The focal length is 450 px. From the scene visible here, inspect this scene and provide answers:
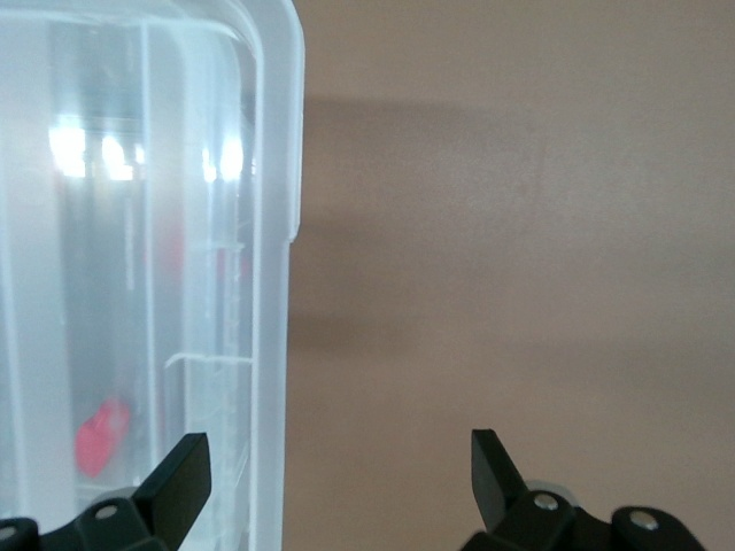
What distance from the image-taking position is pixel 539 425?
1.213ft

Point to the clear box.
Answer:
(270,231)

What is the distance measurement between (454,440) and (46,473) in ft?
0.99

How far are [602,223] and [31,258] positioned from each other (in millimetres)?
396

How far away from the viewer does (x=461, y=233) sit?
345 millimetres

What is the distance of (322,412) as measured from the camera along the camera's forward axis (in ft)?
1.22

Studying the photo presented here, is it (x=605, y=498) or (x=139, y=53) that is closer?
(x=139, y=53)

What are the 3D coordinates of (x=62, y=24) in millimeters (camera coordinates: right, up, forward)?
(-167, 137, 239)

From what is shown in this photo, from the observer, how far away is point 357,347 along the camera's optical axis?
0.36 metres

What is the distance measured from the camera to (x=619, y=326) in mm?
355

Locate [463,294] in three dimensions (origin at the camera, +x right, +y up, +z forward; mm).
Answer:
(74, -14, 353)

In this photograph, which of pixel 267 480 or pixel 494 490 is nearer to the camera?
pixel 494 490

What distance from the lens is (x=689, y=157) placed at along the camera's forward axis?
0.33 metres

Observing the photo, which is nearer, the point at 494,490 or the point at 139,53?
the point at 494,490

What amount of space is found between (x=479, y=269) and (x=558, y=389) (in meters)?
0.12

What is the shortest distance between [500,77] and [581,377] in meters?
0.24

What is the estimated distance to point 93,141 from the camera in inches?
10.37

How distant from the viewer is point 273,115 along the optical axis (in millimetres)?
160
